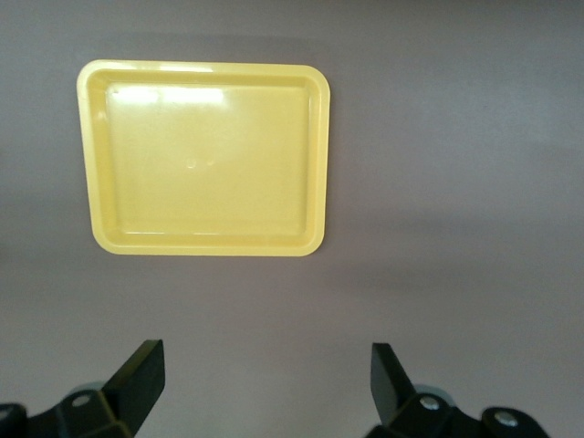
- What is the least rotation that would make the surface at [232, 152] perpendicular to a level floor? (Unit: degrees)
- roughly 89°
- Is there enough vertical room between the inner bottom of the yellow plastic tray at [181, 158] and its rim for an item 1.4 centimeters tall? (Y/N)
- Y
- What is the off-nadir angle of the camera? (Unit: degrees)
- roughly 13°
